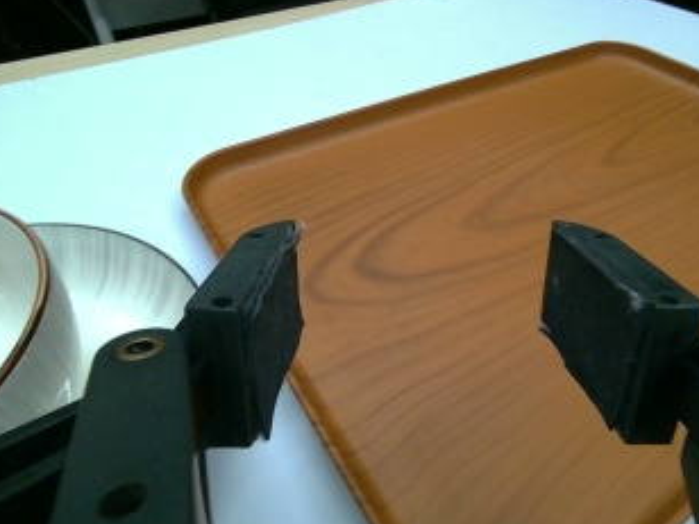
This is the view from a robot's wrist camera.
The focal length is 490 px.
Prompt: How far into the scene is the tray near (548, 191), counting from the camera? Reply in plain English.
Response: The distance between the camera and the tray near (548, 191) comes out to 10.7 inches.

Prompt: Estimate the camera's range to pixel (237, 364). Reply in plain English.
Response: Measured from the camera, pixel (237, 364) is 3.1 inches away.

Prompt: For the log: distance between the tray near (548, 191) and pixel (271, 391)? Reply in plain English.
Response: The tray near (548, 191) and pixel (271, 391) are 9.2 inches apart.

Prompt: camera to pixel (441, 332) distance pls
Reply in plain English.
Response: The estimated depth of pixel (441, 332) from the camera is 8.1 inches.

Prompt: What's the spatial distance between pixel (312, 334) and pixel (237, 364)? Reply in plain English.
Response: Measured point to point, pixel (312, 334) and pixel (237, 364) are 5.1 inches apart.

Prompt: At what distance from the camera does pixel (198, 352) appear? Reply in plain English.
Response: Along the camera's viewing axis, pixel (198, 352) is 3.1 inches out.

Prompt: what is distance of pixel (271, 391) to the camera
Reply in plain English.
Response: The z-distance from the camera to pixel (271, 391) is 3.4 inches.

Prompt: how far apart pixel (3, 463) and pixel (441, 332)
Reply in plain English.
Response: As the crow flies, pixel (3, 463) to pixel (441, 332) is 6.4 inches.

